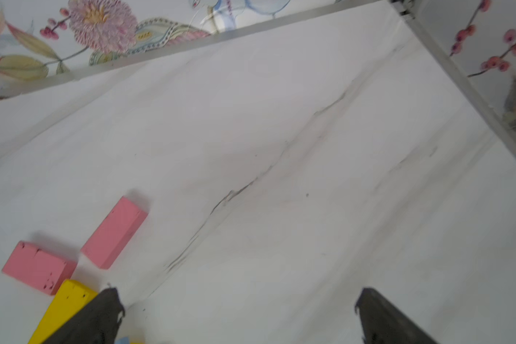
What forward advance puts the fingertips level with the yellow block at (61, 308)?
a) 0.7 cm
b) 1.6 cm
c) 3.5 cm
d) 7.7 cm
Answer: d)
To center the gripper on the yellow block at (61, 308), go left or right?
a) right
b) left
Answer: b)
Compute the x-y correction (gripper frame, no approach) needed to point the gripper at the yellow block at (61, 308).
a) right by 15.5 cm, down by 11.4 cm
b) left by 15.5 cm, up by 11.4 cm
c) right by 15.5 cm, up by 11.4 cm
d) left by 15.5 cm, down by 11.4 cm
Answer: d)
